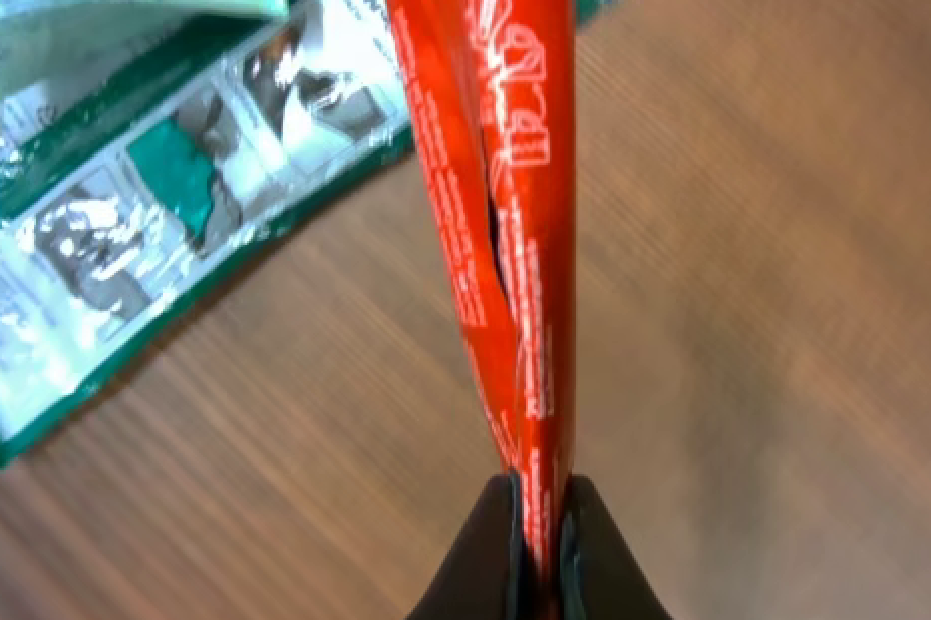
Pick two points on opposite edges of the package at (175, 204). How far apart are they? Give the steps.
Actual size: about 8.1 cm
Edges: (89, 96), (229, 272)
Size in the image = sqrt((229 - 89)^2 + (272 - 96)^2) = 225 px
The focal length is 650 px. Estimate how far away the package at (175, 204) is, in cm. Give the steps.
Depth = focal length * actual size / size in the image = 650 * 8.1 / 225 = 23.4 cm
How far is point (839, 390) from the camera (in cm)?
22.5
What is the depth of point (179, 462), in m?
0.242
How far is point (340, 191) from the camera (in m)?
0.236
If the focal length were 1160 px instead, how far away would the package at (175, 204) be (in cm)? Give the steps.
Depth = focal length * actual size / size in the image = 1160 * 8.1 / 225 = 41.8 cm
